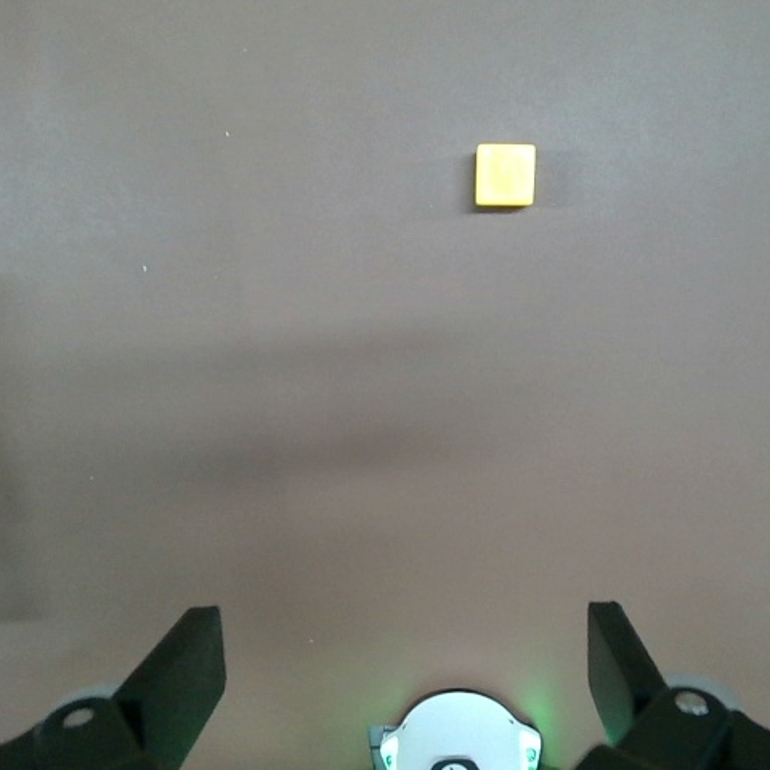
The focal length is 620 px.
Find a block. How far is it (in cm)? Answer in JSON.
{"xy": [506, 175], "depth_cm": 53.2}
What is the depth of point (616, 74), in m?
0.548
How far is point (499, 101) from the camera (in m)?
0.557
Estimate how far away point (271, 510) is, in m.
0.666
